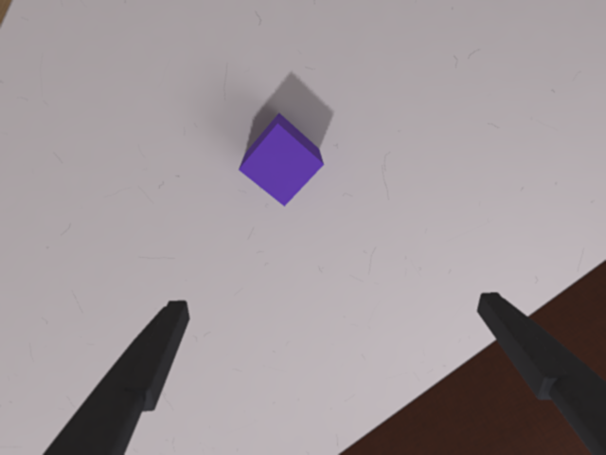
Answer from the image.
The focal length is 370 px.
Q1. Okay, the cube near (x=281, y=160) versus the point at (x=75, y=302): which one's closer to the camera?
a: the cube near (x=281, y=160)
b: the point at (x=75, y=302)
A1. a: the cube near (x=281, y=160)

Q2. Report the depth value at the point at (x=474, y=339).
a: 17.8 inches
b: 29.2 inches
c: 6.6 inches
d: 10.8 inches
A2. a: 17.8 inches

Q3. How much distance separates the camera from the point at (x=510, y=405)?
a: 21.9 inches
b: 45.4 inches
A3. a: 21.9 inches

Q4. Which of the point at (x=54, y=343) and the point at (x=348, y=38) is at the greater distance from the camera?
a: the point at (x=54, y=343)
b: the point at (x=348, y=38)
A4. a: the point at (x=54, y=343)

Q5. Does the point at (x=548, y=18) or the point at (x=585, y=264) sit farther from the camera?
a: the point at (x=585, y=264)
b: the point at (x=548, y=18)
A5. a: the point at (x=585, y=264)

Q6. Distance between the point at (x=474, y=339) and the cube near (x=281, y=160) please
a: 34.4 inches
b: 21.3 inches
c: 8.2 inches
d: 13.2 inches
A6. d: 13.2 inches

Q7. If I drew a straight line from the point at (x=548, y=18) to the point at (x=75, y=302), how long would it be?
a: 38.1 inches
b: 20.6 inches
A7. b: 20.6 inches

